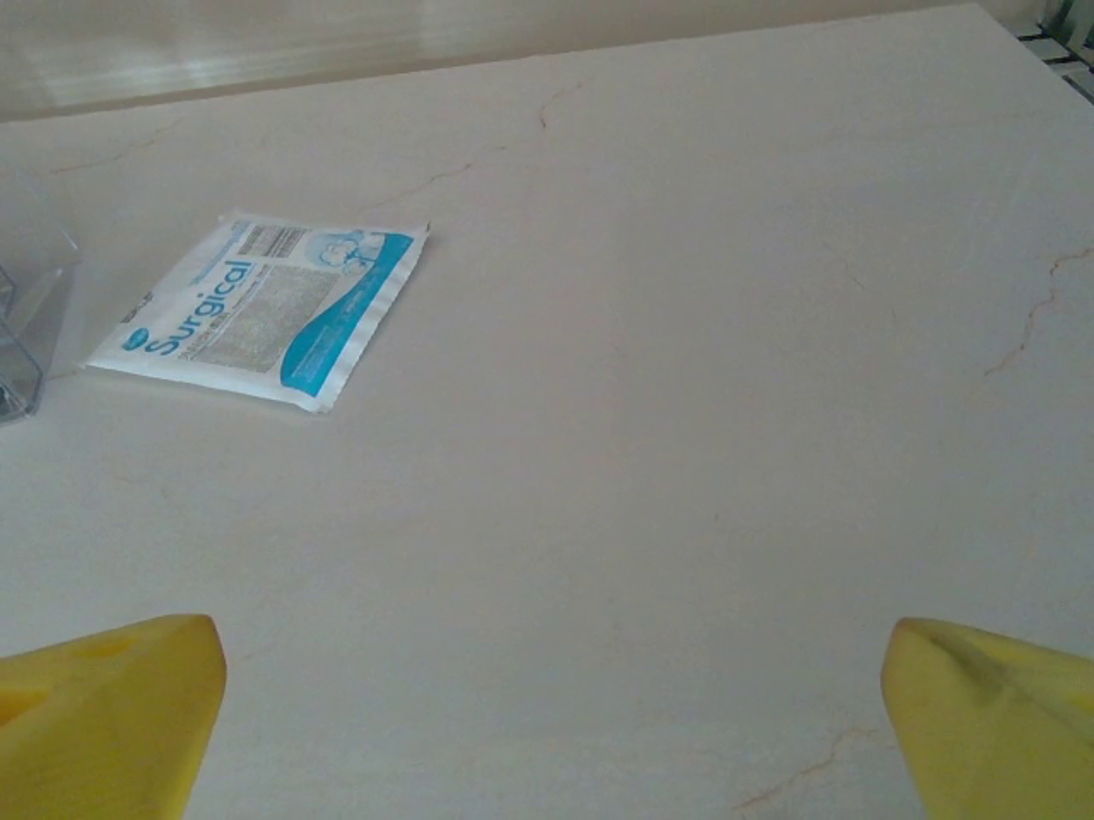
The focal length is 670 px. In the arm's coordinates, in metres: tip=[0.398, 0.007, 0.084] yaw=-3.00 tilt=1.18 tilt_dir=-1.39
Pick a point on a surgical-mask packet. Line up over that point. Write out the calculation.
Surgical-mask packet: at (257, 308)
Where the gripper would land: (581, 771)
Error right in the picture ≈ -0.119 m
Error up in the picture ≈ 0.159 m
Picture right, in the arm's axes = (cos(yaw), sin(yaw)) = (cos(-3.00), sin(-3.00)) = (-0.990, -0.141)
Picture up, in the arm's axes = (-sin(yaw), cos(yaw)) = (0.141, -0.990)
Move = error right × picture right + error up × picture up = -0.119 × (-0.990, -0.141) + 0.159 × (0.141, -0.990) = (0.140, -0.141) m
Goal = tip + move = (0.398, 0.007) + (0.140, -0.141) = (0.538, -0.134) m
Distance to move = √(0.140² + (-0.141)²) = 0.199 m
Lined up already (within 0.02 m)? 0.199 ≥ 0.02, so no
